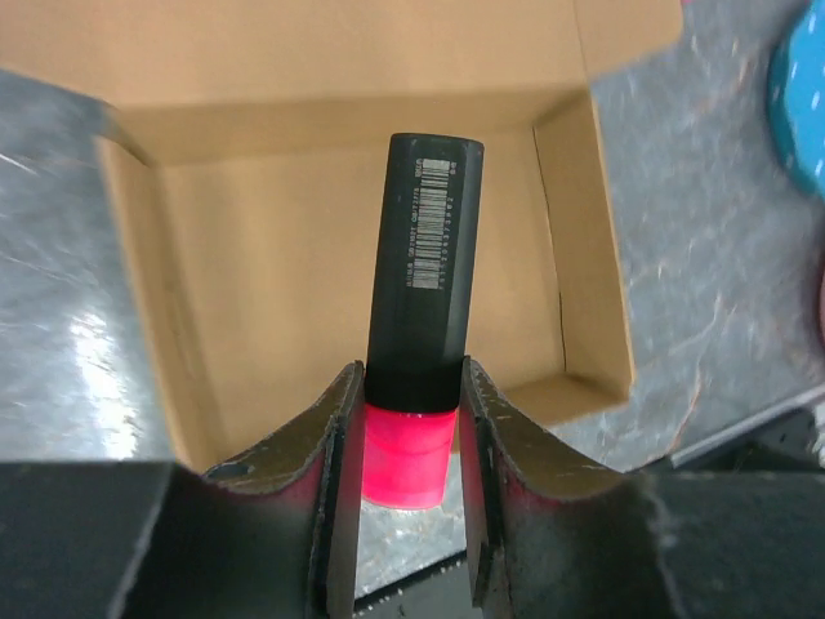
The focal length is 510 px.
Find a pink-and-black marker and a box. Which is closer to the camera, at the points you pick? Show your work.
Pink-and-black marker: pixel (426, 261), depth ≈ 13.1 cm
Box: pixel (255, 110), depth ≈ 23.9 cm
Depths: 13.1 < 23.9
Closer: pink-and-black marker
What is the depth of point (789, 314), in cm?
46.7
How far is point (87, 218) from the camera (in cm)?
25.8
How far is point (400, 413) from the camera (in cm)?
13.0
